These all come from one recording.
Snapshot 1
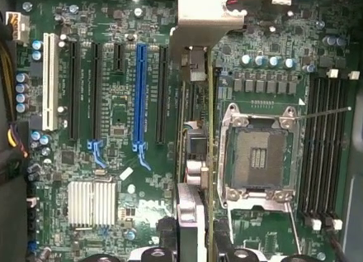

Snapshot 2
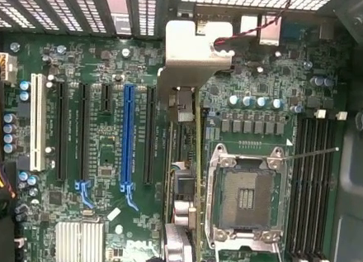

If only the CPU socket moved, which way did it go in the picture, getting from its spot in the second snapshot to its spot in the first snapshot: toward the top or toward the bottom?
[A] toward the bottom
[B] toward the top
B
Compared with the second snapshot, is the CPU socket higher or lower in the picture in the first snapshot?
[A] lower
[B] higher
B
